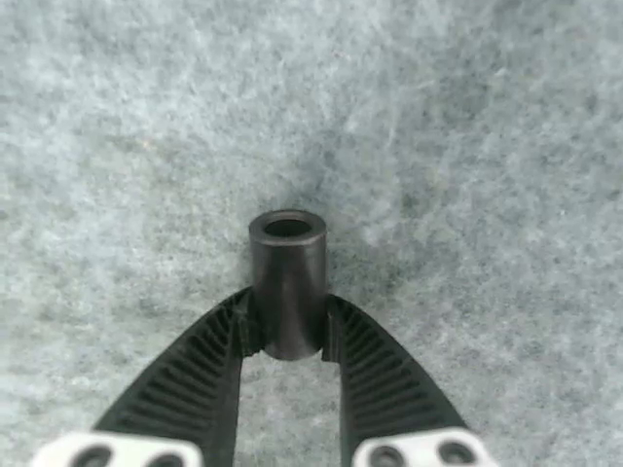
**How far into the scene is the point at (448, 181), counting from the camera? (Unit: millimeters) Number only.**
116

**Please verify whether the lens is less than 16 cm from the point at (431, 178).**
Yes

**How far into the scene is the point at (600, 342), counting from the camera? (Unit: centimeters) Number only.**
13.0

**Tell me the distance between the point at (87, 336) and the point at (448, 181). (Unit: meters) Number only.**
0.110

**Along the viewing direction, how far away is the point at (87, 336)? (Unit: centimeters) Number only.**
12.6

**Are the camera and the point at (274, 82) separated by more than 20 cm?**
No

